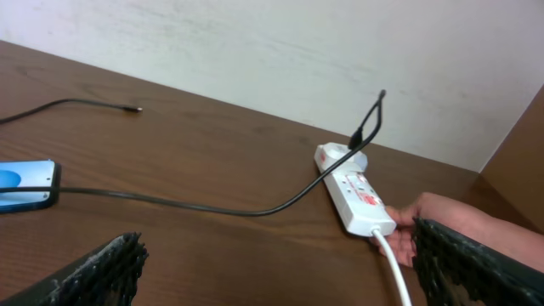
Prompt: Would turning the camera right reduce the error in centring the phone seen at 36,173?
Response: no

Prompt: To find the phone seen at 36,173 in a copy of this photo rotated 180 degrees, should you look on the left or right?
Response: right

